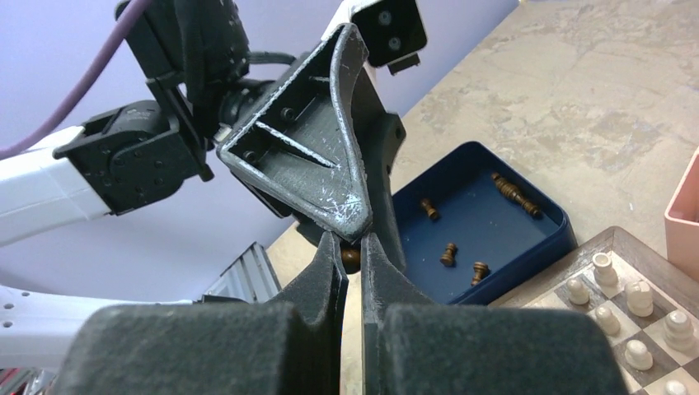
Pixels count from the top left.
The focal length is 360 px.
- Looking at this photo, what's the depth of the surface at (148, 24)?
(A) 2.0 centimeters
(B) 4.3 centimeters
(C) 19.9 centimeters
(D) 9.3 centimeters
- C
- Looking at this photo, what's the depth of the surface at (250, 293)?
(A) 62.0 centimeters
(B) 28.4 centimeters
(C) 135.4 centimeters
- A
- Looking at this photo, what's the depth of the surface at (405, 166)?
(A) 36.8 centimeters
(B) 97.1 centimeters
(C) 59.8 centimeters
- C
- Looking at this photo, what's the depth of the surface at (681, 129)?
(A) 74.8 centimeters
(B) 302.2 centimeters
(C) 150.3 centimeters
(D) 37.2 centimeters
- D
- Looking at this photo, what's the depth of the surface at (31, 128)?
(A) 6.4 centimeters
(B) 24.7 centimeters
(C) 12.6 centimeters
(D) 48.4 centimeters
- D
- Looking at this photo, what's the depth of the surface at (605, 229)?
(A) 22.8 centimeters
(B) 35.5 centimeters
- B
